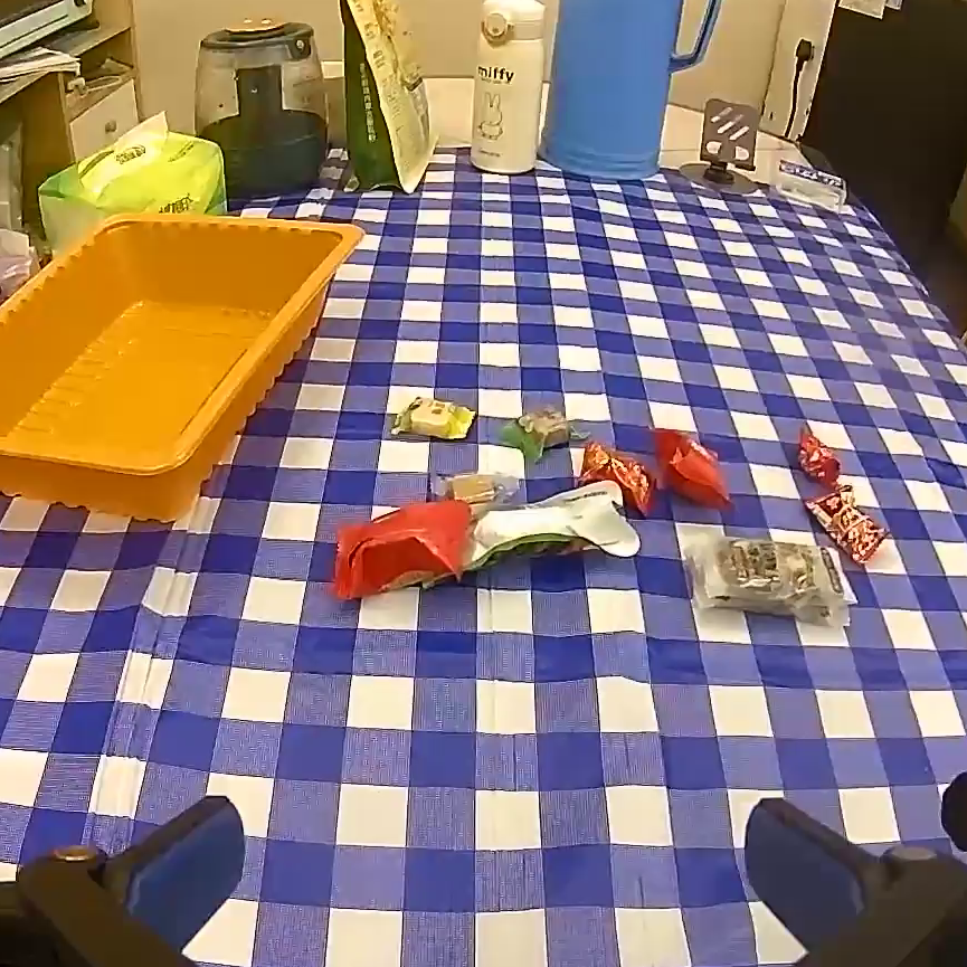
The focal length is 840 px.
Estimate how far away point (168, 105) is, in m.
1.343
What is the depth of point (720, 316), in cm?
60.6
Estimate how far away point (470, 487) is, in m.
0.443
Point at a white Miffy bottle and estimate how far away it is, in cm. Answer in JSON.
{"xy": [506, 83], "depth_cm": 68.4}
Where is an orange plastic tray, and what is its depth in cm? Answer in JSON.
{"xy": [125, 389], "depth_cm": 49.6}
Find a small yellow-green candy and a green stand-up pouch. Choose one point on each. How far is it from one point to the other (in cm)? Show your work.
Small yellow-green candy: pixel (434, 416), depth: about 47.8 cm
Green stand-up pouch: pixel (382, 65), depth: about 64.3 cm
Gap in the image plane: about 38.8 cm
Depth gap = 64.3 - 47.8 = 16.5 cm
Distance = sqrt(gap in the image plane^2 + depth gap^2) = sqrt(38.8^2 + 16.5^2) = 42.2 cm
